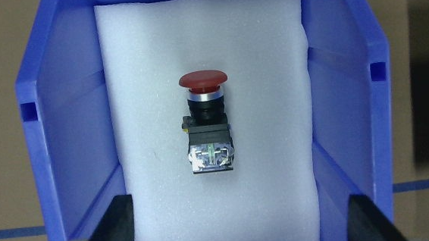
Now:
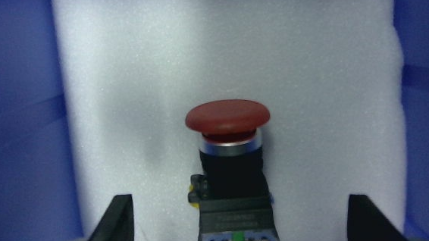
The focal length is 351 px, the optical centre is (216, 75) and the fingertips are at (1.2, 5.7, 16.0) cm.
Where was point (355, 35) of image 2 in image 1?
[278, 30]
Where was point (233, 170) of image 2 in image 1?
[206, 109]
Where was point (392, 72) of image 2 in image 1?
[301, 51]
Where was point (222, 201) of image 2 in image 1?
[201, 127]
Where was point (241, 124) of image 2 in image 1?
[210, 82]
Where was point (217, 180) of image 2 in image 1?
[198, 116]
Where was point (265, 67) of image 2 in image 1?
[226, 50]
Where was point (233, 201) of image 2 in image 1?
[207, 127]
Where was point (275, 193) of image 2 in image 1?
[234, 126]
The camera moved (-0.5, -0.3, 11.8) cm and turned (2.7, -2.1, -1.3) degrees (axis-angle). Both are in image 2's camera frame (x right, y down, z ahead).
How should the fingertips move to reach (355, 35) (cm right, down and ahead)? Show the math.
Match in image 1: (278, 30)
Lens distortion: small
Corrected for the turn = (278, 30) rotated by (-2.7, 2.1, 1.3) degrees = (292, 48)
Parallax in x = 292 - 355 = -63 px
Pixels from centre = 292 - 216 = 76 px
Depth = (focal length * move right - pixels from centre * move ahead) / parallax = (351 * (-0.5) - 76 * 11.8) / (-63) = (-175.5 - 896.8) / (-63) = -1072.3 / (-63) = 17.0 cm
Right of the camera = (x - centre x) * depth / focal length = (355 - 216) * 17.0 / 351 = 6.7 cm
Down from the camera = (y - centre y) * depth / focal length = (35 - 75) * 17.0 / 351 = -1.9 cm
Offset = (right, down, depth) - fingertips = (6.7, -1.9, 17.0) - (1.2, 5.7, 16.0) = (5.5, -7.6, 1.0) cm
Between the fingers? no
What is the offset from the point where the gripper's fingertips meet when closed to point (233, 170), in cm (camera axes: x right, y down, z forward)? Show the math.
Match in image 1: (206, 109)
Lens distortion: small
Corrected for the turn = (206, 109) rotated by (-2.7, 2.1, 1.3) degrees = (218, 126)
Parallax in y = 126 - 170 = -44 px
Pixels from centre = 126 - 75 = 51 px
Depth = (focal length * move down - pixels from centre * move ahead) / parallax = (351 * (-0.3) - 51 * 11.8) / (-44) = (-105.3 - 601.8) / (-44) = -707.1 / (-44) = 16.1 cm
Right of the camera = (x - centre x) * depth / focal length = (233 - 216) * 16.1 / 351 = 0.8 cm
Down from the camera = (y - centre y) * depth / focal length = (170 - 75) * 16.1 / 351 = 4.4 cm
Offset = (right, down, depth) - fingertips = (0.8, 4.4, 16.1) - (1.2, 5.7, 16.0) = (-0.4, -1.3, 0.1) cm
Between the fingers? maybe
